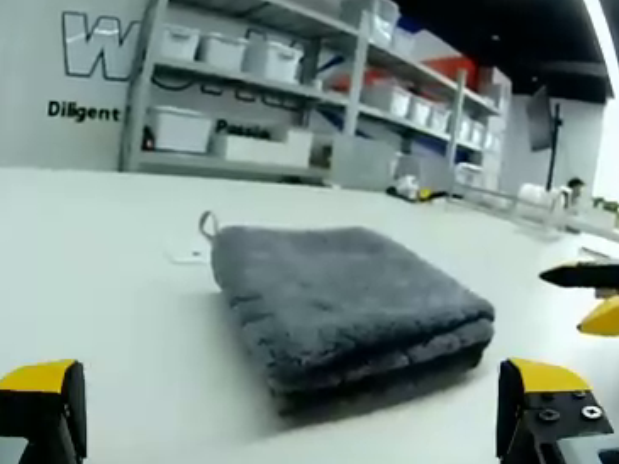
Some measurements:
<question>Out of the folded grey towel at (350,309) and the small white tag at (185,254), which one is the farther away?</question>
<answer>That's the small white tag.</answer>
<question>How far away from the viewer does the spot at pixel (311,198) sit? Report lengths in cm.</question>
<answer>It's about 95.9 cm away.</answer>
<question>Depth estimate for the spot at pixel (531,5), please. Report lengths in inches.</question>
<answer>It's about 102.3 in away.</answer>
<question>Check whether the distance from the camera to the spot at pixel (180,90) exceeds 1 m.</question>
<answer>Yep</answer>
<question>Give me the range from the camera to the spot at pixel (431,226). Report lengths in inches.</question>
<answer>About 33.1 in from the camera.</answer>
